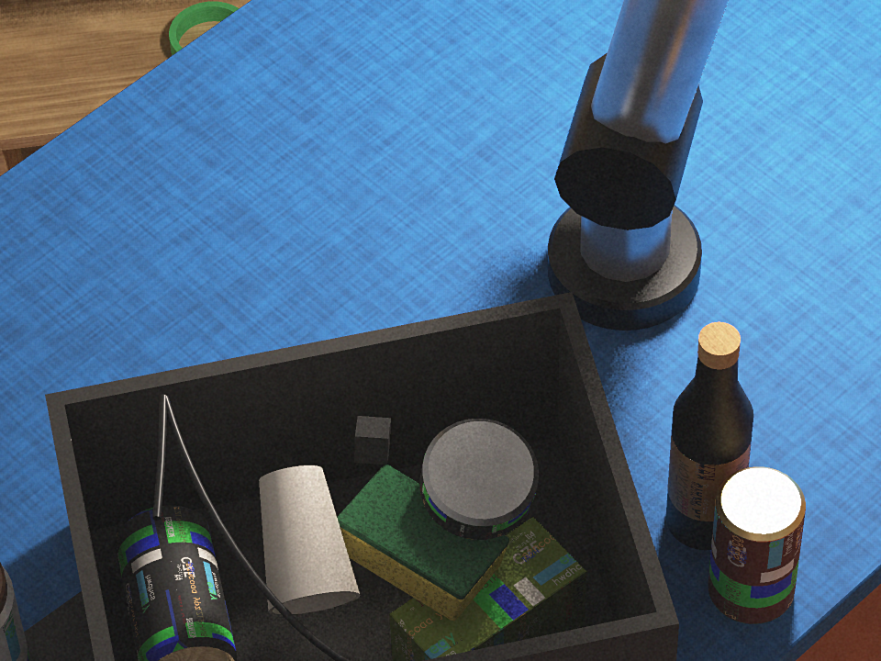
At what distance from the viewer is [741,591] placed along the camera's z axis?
91.08 inches

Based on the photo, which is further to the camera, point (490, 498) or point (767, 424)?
point (767, 424)

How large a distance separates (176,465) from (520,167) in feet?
1.46

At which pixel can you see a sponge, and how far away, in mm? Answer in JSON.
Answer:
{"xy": [416, 545], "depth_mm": 2247}

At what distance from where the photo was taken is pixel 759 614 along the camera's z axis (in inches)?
91.93

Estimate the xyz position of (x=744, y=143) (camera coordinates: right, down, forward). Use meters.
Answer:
(0.259, -0.159, 2.639)

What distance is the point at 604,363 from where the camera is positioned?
2.50m

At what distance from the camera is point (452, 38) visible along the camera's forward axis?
272.0cm

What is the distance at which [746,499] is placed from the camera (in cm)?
227.2

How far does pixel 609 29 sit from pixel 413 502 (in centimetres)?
61.6

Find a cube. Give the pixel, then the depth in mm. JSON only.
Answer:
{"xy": [372, 440], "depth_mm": 2283}

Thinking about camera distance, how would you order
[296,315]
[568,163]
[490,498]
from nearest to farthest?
[490,498] → [568,163] → [296,315]

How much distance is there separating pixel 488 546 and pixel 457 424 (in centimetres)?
9.2

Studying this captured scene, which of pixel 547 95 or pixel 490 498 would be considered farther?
pixel 547 95

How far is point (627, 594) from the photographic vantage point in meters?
2.27

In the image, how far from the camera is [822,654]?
3342 millimetres

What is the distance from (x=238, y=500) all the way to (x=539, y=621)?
0.28 meters

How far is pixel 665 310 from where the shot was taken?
251.0cm

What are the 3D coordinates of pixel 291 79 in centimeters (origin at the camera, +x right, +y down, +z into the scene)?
(-12.9, -21.8, 269.4)
